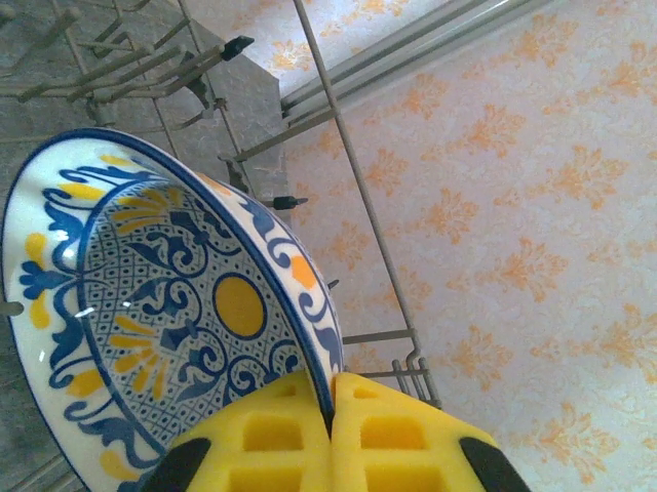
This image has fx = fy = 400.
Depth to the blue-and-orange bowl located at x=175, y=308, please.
~14.9 cm
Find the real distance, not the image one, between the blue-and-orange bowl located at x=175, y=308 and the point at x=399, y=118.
~37.9 cm
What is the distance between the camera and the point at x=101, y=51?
~29.4 cm
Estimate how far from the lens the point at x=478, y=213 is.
~39.3 cm
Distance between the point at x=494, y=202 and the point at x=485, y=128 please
~7.8 cm
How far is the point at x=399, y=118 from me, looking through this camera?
~46.0 cm
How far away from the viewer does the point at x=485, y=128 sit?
~40.3 cm
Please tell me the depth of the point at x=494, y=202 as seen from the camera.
~38.6 cm
